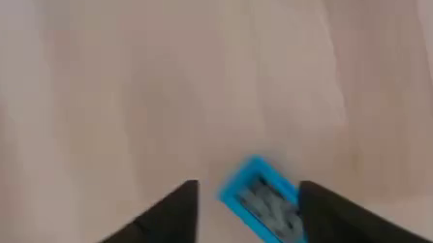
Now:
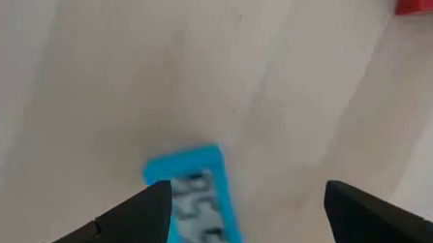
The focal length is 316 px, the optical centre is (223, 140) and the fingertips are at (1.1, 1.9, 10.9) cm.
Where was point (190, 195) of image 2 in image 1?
[258, 195]
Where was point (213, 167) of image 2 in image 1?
[263, 172]
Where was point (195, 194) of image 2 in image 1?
[261, 193]
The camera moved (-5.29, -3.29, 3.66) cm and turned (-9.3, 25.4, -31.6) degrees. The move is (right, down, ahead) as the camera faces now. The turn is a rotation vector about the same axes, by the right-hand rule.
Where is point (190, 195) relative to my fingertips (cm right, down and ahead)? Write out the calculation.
Same point in image 1: (258, 195)
Lens distortion: small
With the camera's turn undone = (258, 195) rotated by (9.3, -25.4, 31.6) degrees = (99, 118)
Disparity in x = 99 - 190 = -91 px
Pixels from centre = 99 - 223 = -124 px
Depth = (focal length × move right - pixels from centre × move ahead) / disparity = (316 × (-5.29) - (-124) × 3.66) / (-91) = (-1671.64 - (-453.84)) / (-91) = -1217.8 / (-91) = 13.4 cm
Right of the camera = (x - centre x) × depth / focal length = (190 - 223) × 13.4 / 316 = -1.4 cm
Down from the camera = (y - centre y) × depth / focal length = (195 - 140) × 13.4 / 316 = 2.3 cm
Offset = (right, down, depth) - fingertips = (-1.4, 2.3, 13.4) - (1.1, 1.9, 10.9) = (-2.5, 0.4, 2.5) cm
Between the fingers? no
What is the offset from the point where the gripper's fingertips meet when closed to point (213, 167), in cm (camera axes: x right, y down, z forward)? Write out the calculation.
Same point in image 1: (263, 172)
Lens distortion: small
With the camera's turn undone = (263, 172) rotated by (9.3, -25.4, 31.6) degrees = (117, 100)
Disparity in x = 117 - 213 = -96 px
Pixels from centre = 117 - 223 = -106 px
Depth = (focal length × move right - pixels from centre × move ahead) / disparity = (316 × (-5.29) - (-106) × 3.66) / (-96) = (-1671.64 - (-387.96)) / (-96) = -1283.68 / (-96) = 13.4 cm
Right of the camera = (x - centre x) × depth / focal length = (213 - 223) × 13.4 / 316 = -0.4 cm
Down from the camera = (y - centre y) × depth / focal length = (167 - 140) × 13.4 / 316 = 1.1 cm
Offset = (right, down, depth) - fingertips = (-0.4, 1.1, 13.4) - (1.1, 1.9, 10.9) = (-1.5, -0.8, 2.5) cm
Between the fingers? no
